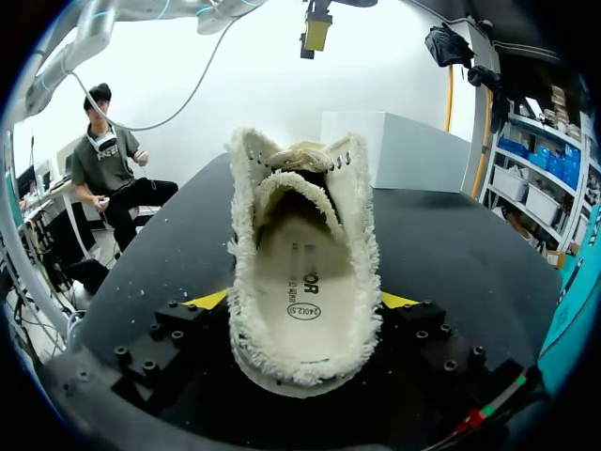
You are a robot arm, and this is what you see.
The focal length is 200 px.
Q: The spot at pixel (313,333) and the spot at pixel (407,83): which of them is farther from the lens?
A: spot at pixel (407,83)
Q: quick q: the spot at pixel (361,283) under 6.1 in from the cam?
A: Yes.
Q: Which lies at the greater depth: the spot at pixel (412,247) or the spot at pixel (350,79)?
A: spot at pixel (350,79)
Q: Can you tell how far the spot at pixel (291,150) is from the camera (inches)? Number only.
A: 7.3
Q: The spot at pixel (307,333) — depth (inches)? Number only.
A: 3.3
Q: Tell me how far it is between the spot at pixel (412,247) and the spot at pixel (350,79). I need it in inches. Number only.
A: 62.9
